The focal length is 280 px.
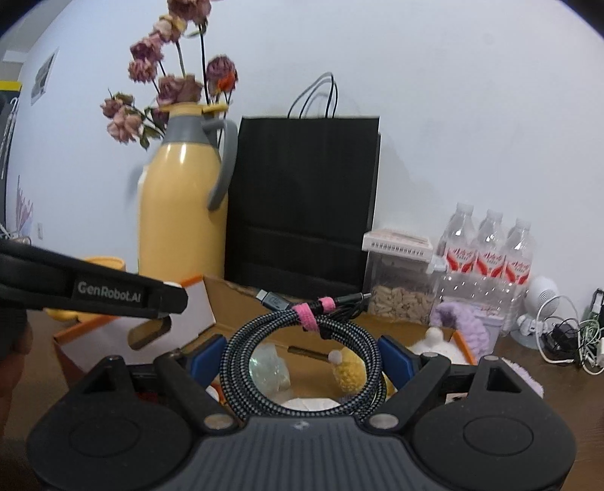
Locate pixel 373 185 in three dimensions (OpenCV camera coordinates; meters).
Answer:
(0.105, -0.130, 0.395)

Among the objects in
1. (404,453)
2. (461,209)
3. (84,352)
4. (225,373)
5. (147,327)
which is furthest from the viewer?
(461,209)

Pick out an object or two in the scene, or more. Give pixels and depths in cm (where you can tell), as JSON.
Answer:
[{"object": "coiled black-and-white braided cable", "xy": [264, 332]}, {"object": "pink strap", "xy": [307, 315], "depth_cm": 15.4}]

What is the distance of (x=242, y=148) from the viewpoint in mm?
466

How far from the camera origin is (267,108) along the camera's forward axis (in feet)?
1.729

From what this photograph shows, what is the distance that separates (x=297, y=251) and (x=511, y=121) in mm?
502

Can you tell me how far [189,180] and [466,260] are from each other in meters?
0.454

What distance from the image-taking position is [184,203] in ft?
1.121

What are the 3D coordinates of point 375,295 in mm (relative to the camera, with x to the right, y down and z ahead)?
(110, 35, 420)

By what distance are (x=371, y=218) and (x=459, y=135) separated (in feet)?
0.849

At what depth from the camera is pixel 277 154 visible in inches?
17.57

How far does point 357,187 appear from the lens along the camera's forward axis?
400 millimetres

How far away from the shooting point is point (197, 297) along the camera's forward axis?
34.5cm

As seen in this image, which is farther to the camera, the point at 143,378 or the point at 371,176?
the point at 371,176

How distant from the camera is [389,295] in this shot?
0.408 metres

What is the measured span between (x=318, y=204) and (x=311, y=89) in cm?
27.7

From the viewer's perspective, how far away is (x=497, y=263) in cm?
41.1

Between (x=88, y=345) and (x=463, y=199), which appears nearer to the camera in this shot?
(x=88, y=345)
